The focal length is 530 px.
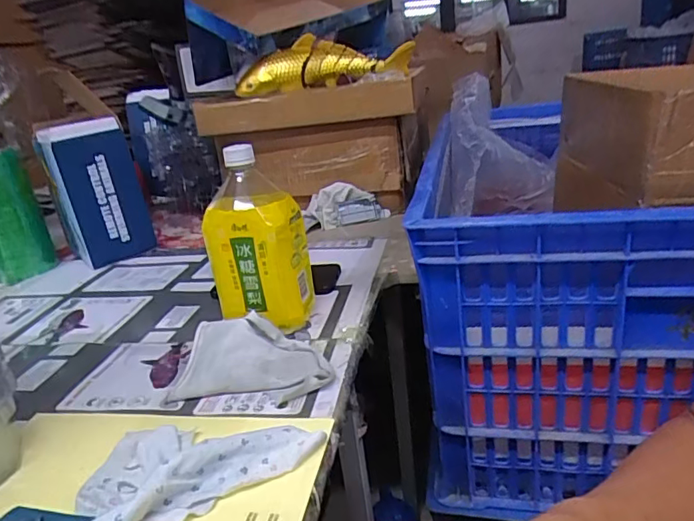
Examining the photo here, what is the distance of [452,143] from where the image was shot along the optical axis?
3.503 feet

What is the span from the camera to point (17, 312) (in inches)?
28.62

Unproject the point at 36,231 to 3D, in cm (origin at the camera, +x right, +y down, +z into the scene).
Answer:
(-51.0, -4.7, 86.2)

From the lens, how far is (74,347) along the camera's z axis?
0.61m

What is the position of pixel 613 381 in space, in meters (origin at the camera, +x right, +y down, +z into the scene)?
(0.308, 0.140, 0.608)

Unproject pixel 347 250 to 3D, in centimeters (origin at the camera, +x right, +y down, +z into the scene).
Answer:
(0.1, -1.6, 80.5)

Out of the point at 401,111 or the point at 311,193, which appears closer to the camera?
the point at 401,111

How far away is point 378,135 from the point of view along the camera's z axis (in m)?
0.89

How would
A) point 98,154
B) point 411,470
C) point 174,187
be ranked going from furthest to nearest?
point 174,187
point 411,470
point 98,154

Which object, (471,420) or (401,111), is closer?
(471,420)

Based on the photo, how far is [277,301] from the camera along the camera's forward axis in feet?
1.79

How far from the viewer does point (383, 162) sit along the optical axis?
0.91 m

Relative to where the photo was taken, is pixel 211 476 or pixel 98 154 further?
pixel 98 154

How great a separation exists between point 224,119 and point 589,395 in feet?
2.24

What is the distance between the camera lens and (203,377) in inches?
19.12

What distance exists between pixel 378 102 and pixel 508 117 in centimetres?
53.0

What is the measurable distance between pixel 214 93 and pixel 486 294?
2.612 ft

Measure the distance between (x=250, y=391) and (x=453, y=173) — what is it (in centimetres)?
68.3

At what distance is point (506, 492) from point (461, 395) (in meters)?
0.17

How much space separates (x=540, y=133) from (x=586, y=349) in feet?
2.66

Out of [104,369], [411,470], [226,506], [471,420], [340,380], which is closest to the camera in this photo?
[226,506]

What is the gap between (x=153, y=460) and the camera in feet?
1.32

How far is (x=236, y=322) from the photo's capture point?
0.52m
